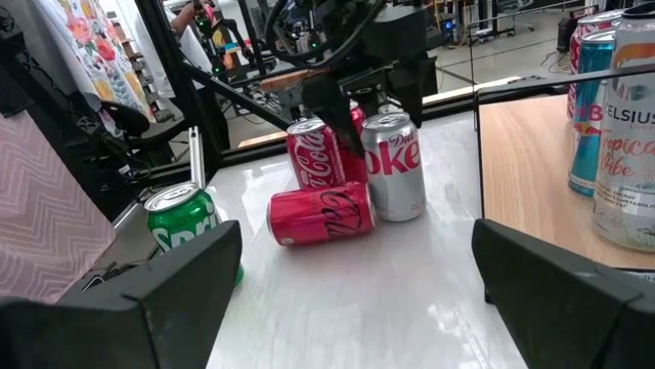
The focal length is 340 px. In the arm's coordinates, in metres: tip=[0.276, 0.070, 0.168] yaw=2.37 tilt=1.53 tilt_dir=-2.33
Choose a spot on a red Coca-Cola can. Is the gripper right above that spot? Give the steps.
Red Coca-Cola can: pixel (314, 154)
Where the gripper would land: below the image
Error right in the image: about -0.042 m
Error up in the image: about 0.307 m
Image right, in the arm's axes = (cos(yaw), sin(yaw)) = (cos(2.37), sin(2.37)) = (-0.717, 0.697)
Image up, in the arm's axes = (-sin(yaw), cos(yaw)) = (-0.697, -0.717)
Move = error right * image right + error up * image up = -0.042 * (-0.717, 0.697) + 0.307 * (-0.697, -0.717) = (-0.184, -0.249) m
Goal = tip + move = (0.276, 0.070) + (-0.184, -0.249) = (0.092, -0.179) m
Distance to move = sqrt((-0.184)^2 + (-0.249)^2) = 0.310 m
Lined up (within 0.02 m)? 0.310 >= 0.02, so no
